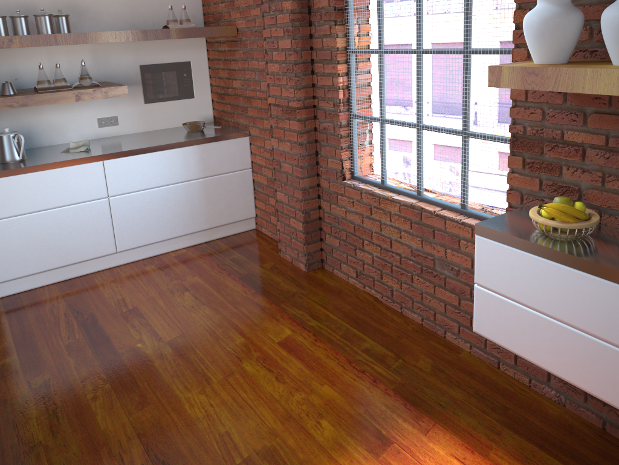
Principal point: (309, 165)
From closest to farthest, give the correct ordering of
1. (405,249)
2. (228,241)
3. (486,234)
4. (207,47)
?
(486,234), (405,249), (228,241), (207,47)

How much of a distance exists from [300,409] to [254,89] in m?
2.54

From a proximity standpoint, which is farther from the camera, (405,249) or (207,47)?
(207,47)

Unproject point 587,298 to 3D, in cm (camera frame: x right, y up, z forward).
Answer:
(91, -44, 175)

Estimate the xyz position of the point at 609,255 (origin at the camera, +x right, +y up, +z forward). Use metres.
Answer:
(0.99, -0.29, 1.75)

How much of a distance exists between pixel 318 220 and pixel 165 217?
4.11 ft

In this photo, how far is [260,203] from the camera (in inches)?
176

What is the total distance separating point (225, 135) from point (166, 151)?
50 centimetres

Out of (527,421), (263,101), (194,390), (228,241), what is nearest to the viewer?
(527,421)

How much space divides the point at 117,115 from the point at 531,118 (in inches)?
135

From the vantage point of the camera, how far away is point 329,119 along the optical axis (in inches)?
134

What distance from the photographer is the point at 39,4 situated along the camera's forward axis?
4037mm

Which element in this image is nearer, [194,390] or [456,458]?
[456,458]

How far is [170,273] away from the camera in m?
3.83

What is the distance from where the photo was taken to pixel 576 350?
1.82m

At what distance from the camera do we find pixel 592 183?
6.61 ft

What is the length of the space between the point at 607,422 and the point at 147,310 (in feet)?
8.25

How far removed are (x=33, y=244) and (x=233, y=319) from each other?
5.13ft

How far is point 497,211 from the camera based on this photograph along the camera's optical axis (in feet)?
8.90

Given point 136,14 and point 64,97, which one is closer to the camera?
point 64,97

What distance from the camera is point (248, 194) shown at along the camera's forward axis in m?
4.51

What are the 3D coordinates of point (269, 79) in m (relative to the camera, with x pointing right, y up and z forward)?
(-0.28, 0.60, 3.69)

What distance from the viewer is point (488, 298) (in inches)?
82.9
